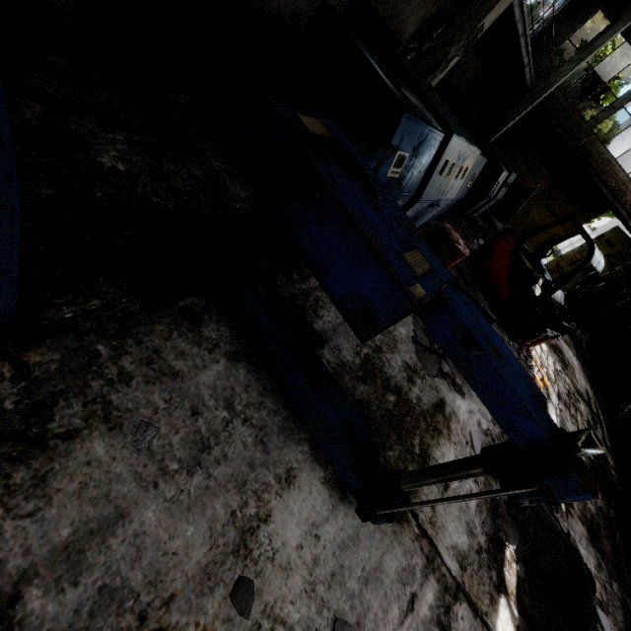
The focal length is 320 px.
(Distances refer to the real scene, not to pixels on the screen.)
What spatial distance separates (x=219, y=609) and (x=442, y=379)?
12.3 feet

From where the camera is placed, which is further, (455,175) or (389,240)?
(455,175)

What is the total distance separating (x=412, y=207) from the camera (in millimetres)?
4535

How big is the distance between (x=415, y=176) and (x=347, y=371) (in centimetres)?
263

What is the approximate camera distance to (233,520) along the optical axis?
78.4 inches

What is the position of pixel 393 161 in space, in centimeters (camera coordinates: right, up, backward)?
(81, 159, -325)

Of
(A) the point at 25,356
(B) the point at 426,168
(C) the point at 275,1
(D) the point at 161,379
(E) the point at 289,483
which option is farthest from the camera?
(C) the point at 275,1

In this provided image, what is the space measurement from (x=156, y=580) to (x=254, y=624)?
2.11 feet

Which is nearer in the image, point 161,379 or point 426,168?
point 161,379

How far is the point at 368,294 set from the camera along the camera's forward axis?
1.24 m

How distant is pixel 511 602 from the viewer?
3.23 metres

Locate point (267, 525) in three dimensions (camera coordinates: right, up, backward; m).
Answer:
(-0.32, -1.40, -2.11)

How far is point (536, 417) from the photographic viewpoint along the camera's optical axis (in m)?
1.59

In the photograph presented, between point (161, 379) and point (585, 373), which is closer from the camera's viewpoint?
point (161, 379)

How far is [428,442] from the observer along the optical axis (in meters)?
3.65

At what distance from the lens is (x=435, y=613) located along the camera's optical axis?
8.52 feet

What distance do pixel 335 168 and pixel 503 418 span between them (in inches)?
59.2

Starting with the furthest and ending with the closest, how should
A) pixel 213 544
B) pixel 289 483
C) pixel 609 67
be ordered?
pixel 609 67 > pixel 289 483 > pixel 213 544

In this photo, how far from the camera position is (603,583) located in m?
4.69

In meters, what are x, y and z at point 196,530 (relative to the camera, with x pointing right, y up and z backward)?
(-0.69, -1.26, -1.84)

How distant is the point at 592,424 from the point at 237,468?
10.6 m

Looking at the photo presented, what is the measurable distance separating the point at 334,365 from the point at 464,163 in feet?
13.8

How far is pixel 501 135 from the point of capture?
56.5 ft
